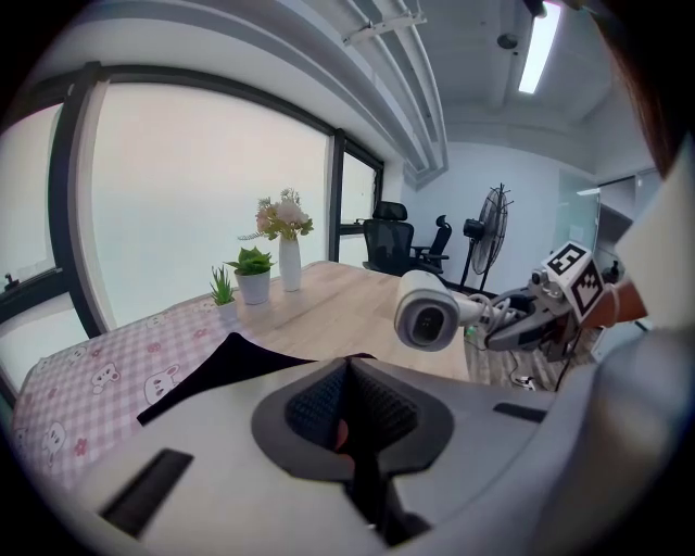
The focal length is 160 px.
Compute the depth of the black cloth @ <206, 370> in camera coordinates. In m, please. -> 0.212 m
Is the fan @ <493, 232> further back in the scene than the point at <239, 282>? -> yes
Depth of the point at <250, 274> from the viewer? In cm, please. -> 42.3 cm
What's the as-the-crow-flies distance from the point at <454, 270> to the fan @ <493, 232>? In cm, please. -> 91.8 cm
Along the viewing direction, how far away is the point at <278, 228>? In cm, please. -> 46.6 cm
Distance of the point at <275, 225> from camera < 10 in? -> no
